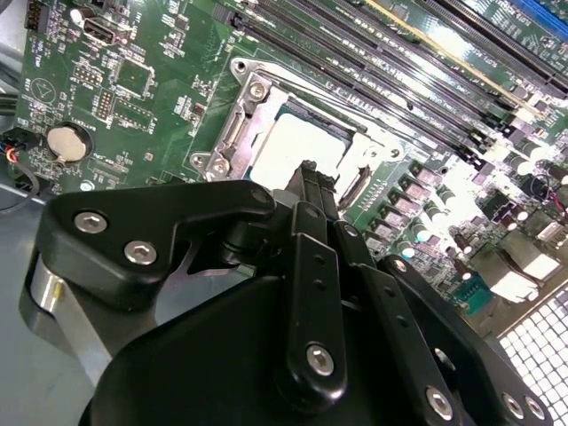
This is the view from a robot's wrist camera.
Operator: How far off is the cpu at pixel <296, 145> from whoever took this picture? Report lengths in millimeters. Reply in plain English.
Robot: 183 mm.
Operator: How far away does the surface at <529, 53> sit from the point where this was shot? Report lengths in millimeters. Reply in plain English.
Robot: Somewhere near 161 mm.
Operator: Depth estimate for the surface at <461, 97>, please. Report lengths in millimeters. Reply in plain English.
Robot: It's 177 mm away.
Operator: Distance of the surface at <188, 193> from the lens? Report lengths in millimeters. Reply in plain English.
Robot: Roughly 95 mm from the viewpoint.
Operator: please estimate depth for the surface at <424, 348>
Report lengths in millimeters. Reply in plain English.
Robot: Maybe 78 mm.
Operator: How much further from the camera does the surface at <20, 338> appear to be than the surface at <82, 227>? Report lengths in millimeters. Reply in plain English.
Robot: Around 74 mm, I think.
